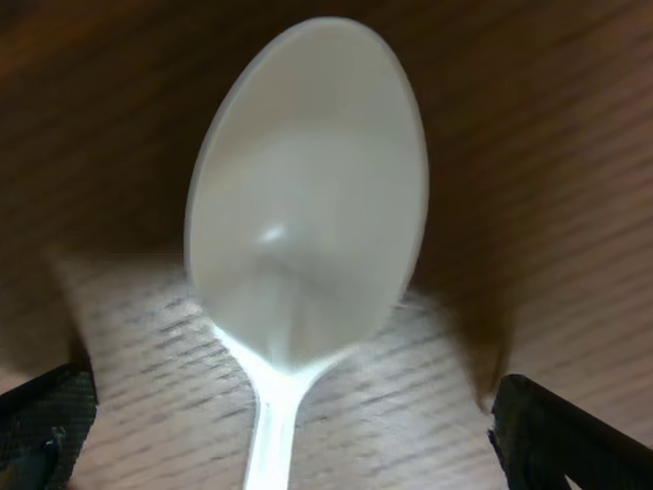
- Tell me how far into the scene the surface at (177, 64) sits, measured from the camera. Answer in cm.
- ~7.0cm.
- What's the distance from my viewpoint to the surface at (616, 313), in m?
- ~0.098m.
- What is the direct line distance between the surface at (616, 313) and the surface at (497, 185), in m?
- ~0.042m.
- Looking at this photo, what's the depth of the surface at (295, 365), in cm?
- ~9.4cm.
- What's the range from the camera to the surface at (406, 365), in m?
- ~0.098m.
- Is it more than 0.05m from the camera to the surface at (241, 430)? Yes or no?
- Yes.
